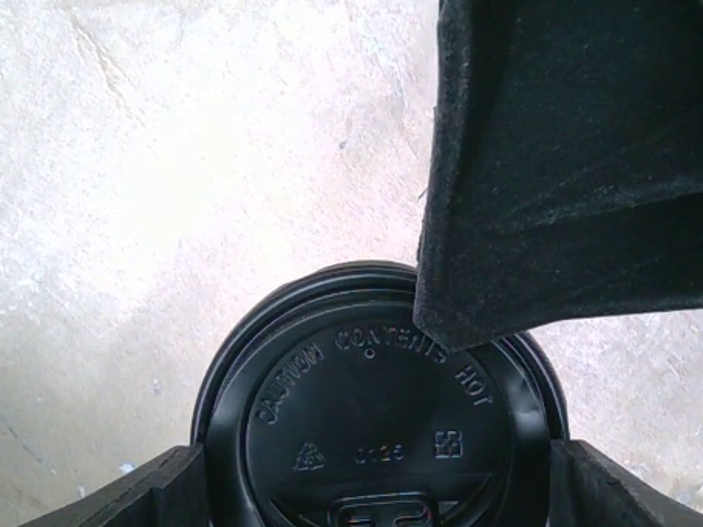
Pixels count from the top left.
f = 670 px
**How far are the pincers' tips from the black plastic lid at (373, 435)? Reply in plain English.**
Measured from the fingertips, the black plastic lid at (373, 435) is 0.7 cm away.

